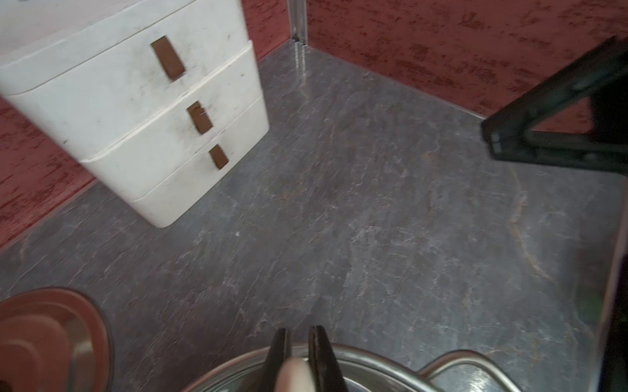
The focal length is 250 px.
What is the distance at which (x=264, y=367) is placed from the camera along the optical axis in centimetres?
7.2

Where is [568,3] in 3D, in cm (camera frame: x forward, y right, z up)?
(39.1, 37.7, 26.7)

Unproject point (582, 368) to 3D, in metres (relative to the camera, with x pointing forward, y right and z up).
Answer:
(0.290, 0.296, -0.179)

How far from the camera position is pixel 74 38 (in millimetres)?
202

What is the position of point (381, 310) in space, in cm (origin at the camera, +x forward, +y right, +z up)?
(32.1, 8.5, -13.6)

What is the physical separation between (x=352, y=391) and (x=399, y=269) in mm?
150

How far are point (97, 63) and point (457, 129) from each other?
536 millimetres

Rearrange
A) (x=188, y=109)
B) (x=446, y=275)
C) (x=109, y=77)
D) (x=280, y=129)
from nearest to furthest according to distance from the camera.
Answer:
(x=109, y=77) → (x=188, y=109) → (x=446, y=275) → (x=280, y=129)

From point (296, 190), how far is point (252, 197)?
0.245ft

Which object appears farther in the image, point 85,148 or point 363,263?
point 363,263

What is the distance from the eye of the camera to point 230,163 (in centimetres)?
43.2

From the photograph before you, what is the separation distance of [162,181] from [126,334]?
0.627 ft

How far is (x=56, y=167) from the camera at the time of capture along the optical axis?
40.5 centimetres

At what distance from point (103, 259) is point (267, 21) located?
596 millimetres

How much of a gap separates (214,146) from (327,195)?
193mm

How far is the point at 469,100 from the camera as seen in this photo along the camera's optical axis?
22.12 inches

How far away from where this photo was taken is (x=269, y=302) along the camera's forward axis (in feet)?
1.072

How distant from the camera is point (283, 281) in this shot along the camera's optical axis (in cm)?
34.0

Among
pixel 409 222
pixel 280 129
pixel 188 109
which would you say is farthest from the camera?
pixel 280 129

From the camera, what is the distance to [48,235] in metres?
0.380

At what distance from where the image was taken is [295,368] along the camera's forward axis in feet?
0.230

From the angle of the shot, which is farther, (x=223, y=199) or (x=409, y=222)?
(x=223, y=199)

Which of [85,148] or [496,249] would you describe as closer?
[85,148]
